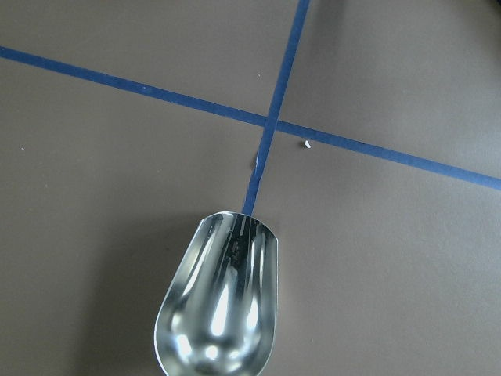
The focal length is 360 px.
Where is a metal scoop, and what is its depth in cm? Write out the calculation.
Location: (214, 325)
Edges: (166, 293), (276, 294)
Size in the image = √((276 - 166)² + (294 - 293)²) = 110 px
Actual size ≈ 9.4 cm
Distance from the camera = focal length × actual size / size in the image = 360 × 9.4 / 110 = 30.8 cm
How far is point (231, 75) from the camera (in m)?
0.34
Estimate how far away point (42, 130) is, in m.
0.33
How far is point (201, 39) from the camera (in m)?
0.34
